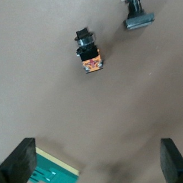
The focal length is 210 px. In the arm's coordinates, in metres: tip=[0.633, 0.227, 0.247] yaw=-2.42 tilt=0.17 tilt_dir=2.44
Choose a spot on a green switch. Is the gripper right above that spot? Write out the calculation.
Green switch: pixel (54, 173)
Spot straight below the gripper: (98, 66)
Offset right in the image ≈ -0.098 m
Offset up in the image ≈ -0.234 m
Image right, in the arm's axes = (cos(yaw), sin(yaw)) = (cos(-2.42), sin(-2.42)) = (-0.751, -0.661)
Image up, in the arm's axes = (-sin(yaw), cos(yaw)) = (0.661, -0.751)
Move = offset right · image right + offset up · image up = -0.098 · (-0.751, -0.661) + (-0.234) · (0.661, -0.751) = (-0.081, 0.241) m
Goal = tip + move = (0.633, 0.227) + (-0.081, 0.241) = (0.552, 0.468) m
Length of the move = √((-0.081)² + 0.241²) = 0.254 m
Lined up (within 0.02 m)? 0.254 ≥ 0.02, so no
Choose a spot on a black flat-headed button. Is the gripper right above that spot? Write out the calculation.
Black flat-headed button: pixel (135, 10)
Spot straight below the gripper: (98, 66)
Offset right in the image ≈ 0.065 m
Offset up in the image ≈ 0.096 m
Image right, in the arm's axes = (cos(yaw), sin(yaw)) = (cos(-2.42), sin(-2.42)) = (-0.751, -0.661)
Image up, in the arm's axes = (-sin(yaw), cos(yaw)) = (0.661, -0.751)
Move = offset right · image right + offset up · image up = 0.065 · (-0.751, -0.661) + 0.096 · (0.661, -0.751) = (0.015, -0.115) m
Goal = tip + move = (0.633, 0.227) + (0.015, -0.115) = (0.648, 0.112) m
Length of the move = √(0.015² + (-0.115)²) = 0.116 m
Lined up (within 0.02 m)? 0.116 ≥ 0.02, so no
